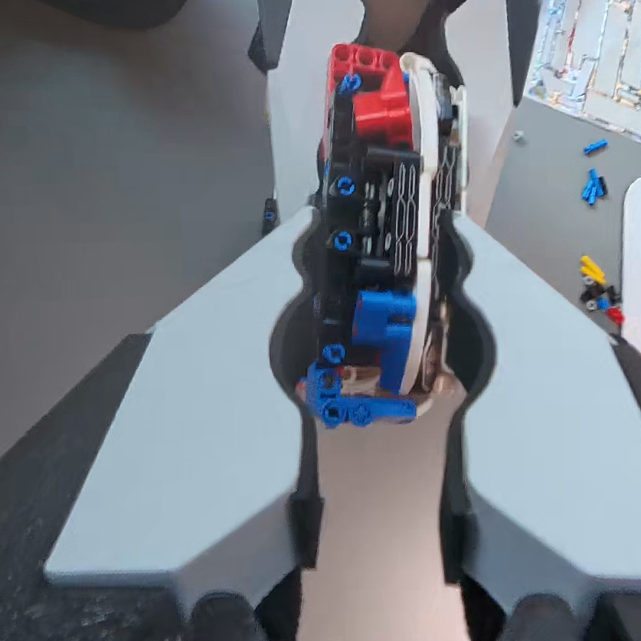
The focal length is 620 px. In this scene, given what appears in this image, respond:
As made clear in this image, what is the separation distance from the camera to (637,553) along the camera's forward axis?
6.4cm

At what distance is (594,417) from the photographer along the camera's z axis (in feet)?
0.257

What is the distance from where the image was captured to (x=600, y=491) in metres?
0.070

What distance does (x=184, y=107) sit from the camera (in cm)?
43.3

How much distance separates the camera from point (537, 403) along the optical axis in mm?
81

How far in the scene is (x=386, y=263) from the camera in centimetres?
17.0

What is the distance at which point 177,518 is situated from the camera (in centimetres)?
7.2

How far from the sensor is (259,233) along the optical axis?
1.442 feet

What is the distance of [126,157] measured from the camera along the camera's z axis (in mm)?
425
